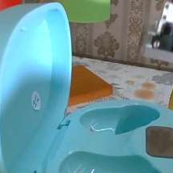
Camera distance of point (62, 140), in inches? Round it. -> 3in
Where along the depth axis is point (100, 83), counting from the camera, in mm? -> 613mm
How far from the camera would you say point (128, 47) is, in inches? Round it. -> 31in
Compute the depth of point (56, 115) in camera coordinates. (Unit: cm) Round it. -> 10cm
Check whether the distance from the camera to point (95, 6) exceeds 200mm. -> Yes
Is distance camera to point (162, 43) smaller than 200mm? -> No
